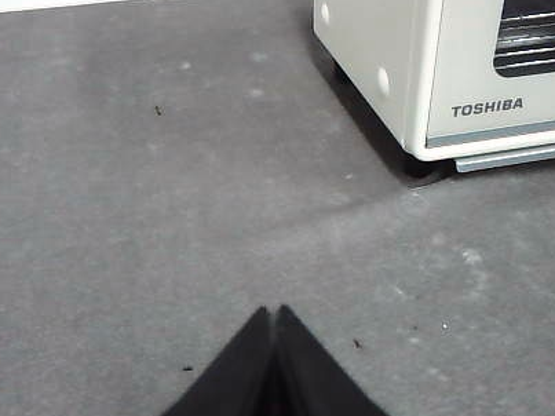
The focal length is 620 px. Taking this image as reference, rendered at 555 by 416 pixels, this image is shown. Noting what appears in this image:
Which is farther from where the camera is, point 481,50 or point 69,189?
point 69,189

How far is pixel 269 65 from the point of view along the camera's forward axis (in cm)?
52.7

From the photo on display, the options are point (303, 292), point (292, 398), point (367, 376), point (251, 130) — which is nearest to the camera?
point (292, 398)

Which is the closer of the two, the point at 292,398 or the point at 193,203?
the point at 292,398

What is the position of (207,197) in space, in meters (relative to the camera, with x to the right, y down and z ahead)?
(-0.042, -0.006, 0.370)

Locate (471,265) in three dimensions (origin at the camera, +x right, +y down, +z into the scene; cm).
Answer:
(9.7, 2.8, 31.6)

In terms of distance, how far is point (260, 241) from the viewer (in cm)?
33.6

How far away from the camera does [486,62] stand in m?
0.322

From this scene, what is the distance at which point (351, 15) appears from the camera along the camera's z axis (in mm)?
402

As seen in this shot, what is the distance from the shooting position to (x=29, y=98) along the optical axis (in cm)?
48.4

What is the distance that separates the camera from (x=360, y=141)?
1.372 ft

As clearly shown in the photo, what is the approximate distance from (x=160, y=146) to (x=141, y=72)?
129 mm

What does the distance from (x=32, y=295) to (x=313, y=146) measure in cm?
19.8

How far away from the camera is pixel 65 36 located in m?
0.594

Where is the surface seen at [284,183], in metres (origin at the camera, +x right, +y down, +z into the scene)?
(0.004, -0.015, 0.380)

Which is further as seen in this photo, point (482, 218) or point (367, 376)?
point (482, 218)

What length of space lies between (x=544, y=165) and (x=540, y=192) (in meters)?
0.030

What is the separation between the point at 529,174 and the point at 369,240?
4.75 inches

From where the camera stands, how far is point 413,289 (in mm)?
304

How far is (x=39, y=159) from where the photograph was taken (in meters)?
0.409

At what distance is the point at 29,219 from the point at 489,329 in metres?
0.251

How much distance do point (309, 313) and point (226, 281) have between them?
0.046 m

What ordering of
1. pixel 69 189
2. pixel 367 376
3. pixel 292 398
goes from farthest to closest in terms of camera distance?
pixel 69 189 > pixel 367 376 > pixel 292 398
